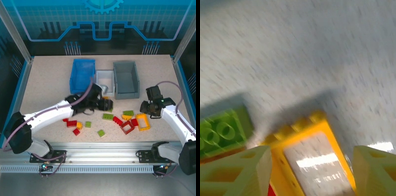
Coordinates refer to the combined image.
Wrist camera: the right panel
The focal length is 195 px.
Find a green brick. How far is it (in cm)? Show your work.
Position in the image: (214, 133)
Edges: (208, 117), (222, 152)
Span in pixels = sqrt((222 - 208)**2 + (152 - 117)**2) = 38 px
Real span ~ 3.4 cm
Distance = focal length * real span / span in pixels = 195 * 3.4 / 38 = 17.4 cm
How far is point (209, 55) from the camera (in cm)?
18.7
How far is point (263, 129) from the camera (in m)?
0.187
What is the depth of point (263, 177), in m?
0.080
